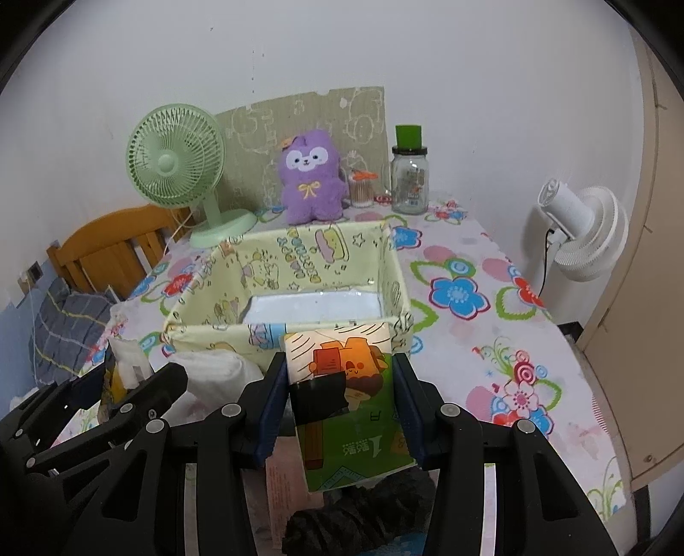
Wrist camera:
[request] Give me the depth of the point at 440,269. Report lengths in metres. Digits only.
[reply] 0.359
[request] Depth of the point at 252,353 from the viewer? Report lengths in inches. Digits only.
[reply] 7.1
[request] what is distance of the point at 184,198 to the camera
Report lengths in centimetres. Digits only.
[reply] 42.6
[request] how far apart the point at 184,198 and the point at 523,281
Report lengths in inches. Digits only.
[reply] 23.8
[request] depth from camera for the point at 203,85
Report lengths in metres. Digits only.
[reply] 0.430
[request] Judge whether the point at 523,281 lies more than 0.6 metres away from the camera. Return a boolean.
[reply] False
